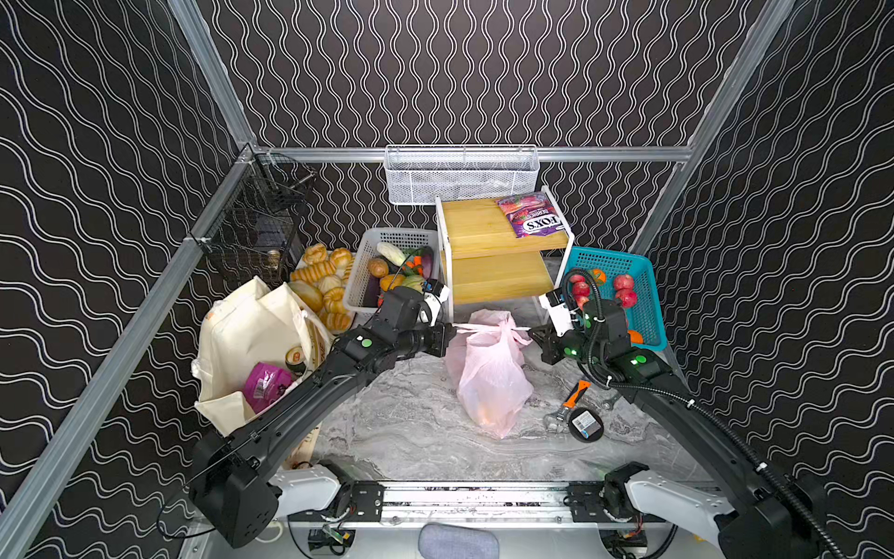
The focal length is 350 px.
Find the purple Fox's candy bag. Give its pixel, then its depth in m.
(530, 215), 0.818 m
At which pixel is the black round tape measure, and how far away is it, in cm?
(586, 426), 84.6 cm
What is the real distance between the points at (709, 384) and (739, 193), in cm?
47.3
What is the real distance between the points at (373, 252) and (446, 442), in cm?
65.7
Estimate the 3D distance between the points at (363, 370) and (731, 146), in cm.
98.3
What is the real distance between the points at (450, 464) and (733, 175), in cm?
95.5
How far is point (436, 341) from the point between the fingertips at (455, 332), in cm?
10.5
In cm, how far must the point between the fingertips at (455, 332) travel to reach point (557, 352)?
21.6
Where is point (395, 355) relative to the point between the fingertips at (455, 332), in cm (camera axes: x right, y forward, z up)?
-10.3, -19.2, -1.6
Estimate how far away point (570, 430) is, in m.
0.856
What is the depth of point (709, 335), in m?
0.886
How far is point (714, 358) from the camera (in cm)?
87.3
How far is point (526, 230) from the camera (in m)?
0.798
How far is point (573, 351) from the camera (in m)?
0.666
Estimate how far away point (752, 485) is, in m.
0.412
